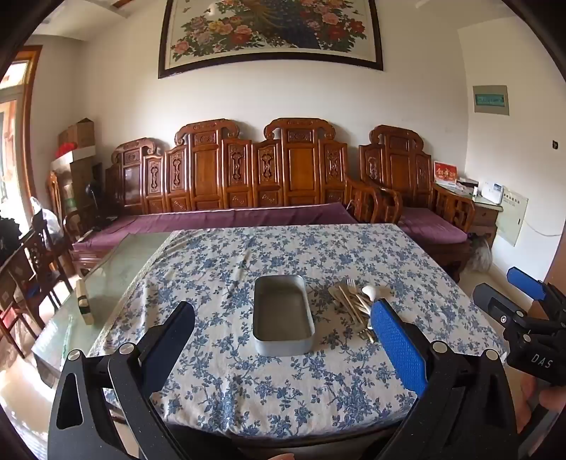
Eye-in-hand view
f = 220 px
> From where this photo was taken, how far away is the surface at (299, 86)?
~1.31 m
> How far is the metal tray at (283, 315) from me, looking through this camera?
~0.50 m
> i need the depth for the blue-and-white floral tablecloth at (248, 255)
~0.75 m
